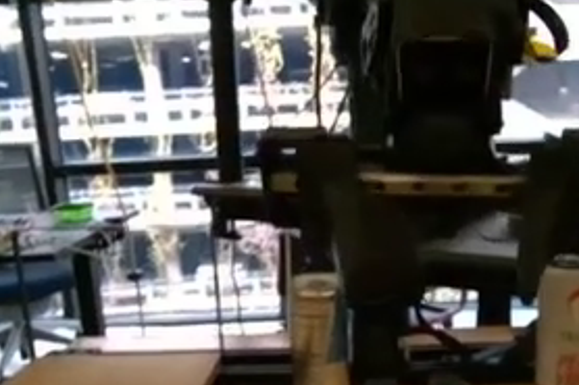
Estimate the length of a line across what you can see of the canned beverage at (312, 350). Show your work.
Physical size ≈ 4.7 cm
Opposite edges: (293, 352), (347, 349)
Apparent size = √((347 - 293)² + (352 - 349)²) = 54 px
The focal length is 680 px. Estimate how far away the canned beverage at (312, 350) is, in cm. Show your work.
Distance = focal length · physical size / apparent size = 680 · 4.7 / 54 = 59.2 cm
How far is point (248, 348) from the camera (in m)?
0.751
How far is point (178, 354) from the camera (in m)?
0.679
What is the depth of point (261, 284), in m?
3.082
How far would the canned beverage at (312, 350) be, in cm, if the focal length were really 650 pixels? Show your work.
Distance = focal length · physical size / apparent size = 650 · 4.7 / 54 = 56.6 cm
